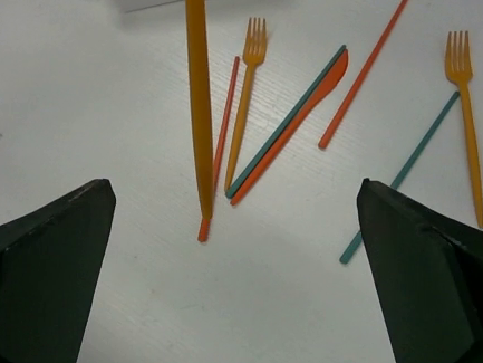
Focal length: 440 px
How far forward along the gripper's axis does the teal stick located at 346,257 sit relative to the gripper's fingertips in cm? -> 8.1
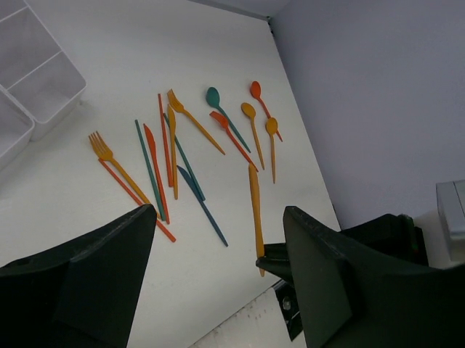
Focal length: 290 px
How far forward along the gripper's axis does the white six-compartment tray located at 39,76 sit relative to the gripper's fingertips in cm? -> 25.0
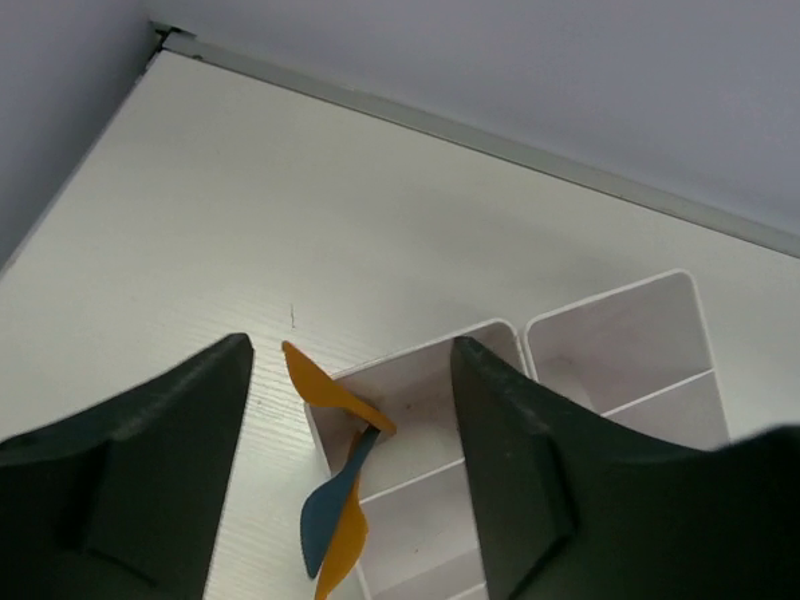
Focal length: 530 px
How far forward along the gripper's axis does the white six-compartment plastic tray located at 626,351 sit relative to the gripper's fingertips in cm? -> 7.9
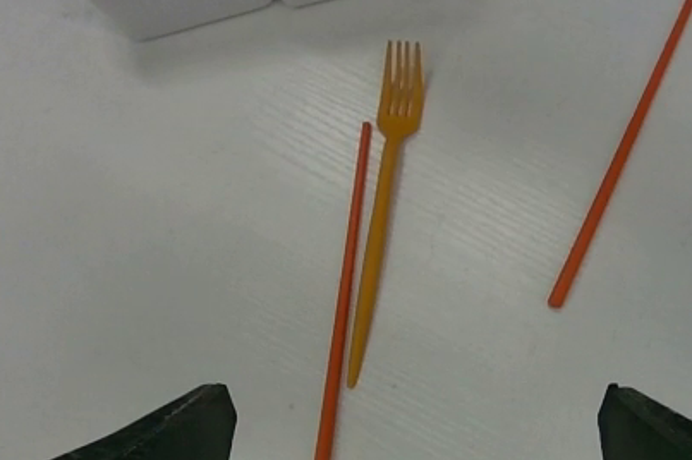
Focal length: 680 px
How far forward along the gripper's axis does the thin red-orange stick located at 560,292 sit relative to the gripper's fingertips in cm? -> 13.6
